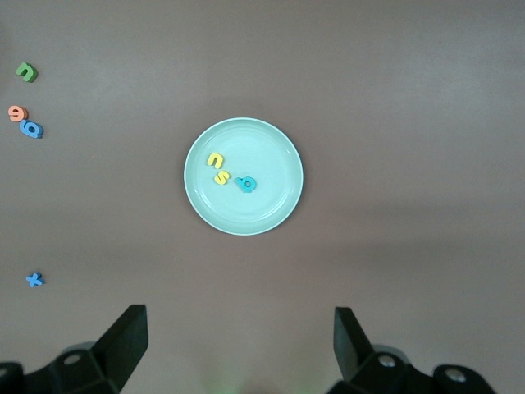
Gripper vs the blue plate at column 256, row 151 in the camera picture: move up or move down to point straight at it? Up in the wrist-cam view.
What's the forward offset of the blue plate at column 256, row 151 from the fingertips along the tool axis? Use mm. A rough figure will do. Roughly 387 millimetres ahead of the tips.
